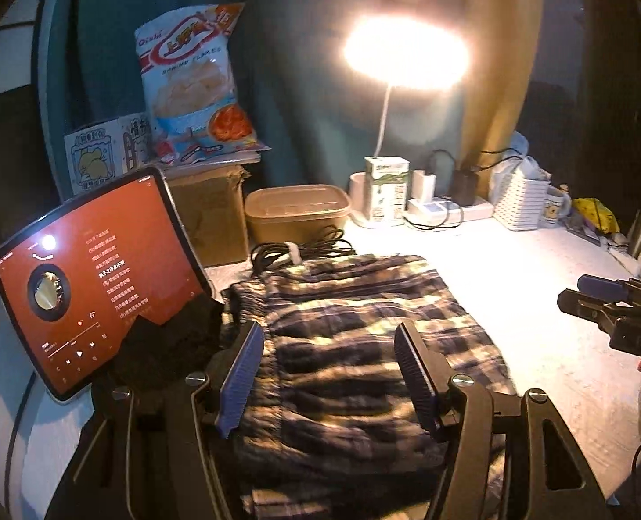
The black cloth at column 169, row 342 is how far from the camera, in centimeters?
I'd estimate 22.0 cm.

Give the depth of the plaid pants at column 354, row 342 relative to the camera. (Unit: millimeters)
Maybe 187 mm.

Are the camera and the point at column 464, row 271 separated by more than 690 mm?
no

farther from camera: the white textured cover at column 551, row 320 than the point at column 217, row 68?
no

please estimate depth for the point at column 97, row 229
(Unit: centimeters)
Maybe 20.5 cm.

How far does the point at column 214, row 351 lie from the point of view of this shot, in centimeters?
The depth is 22.3 cm.

